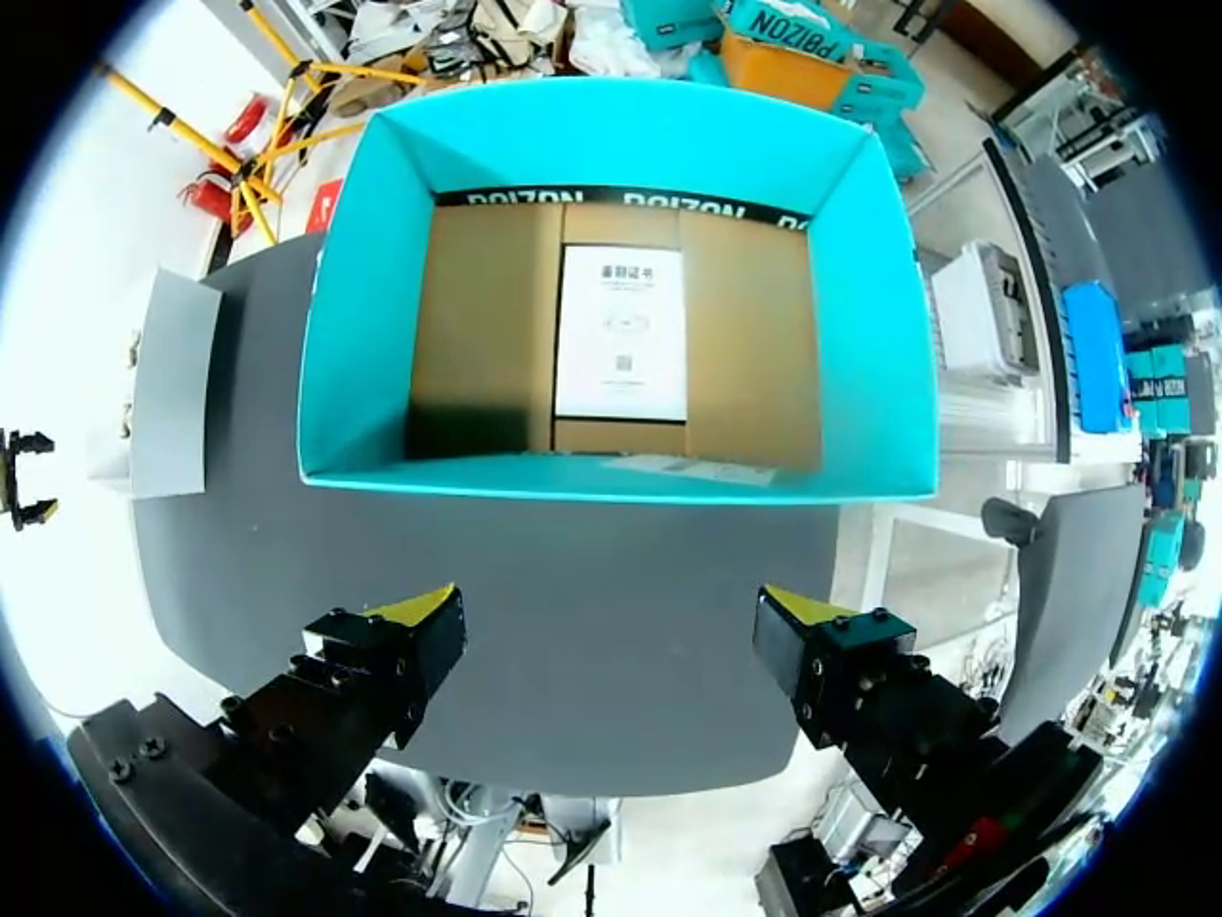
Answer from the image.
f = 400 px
1. How far back from the lens is the teal box? Tell me briefly.
The camera is 246 mm from the teal box.
2. Grasp planning: width of the card? Tell me briefly.
The card: about 114 mm.
3. Camera-to-card range? Tell me briefly.
I'd estimate 346 mm.
